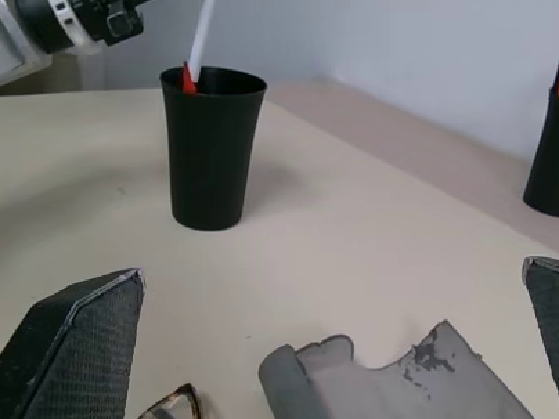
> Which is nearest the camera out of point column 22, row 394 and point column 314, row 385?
point column 22, row 394
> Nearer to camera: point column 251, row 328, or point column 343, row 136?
point column 251, row 328
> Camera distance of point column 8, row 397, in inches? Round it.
2 inches
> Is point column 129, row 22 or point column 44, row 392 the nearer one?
point column 44, row 392
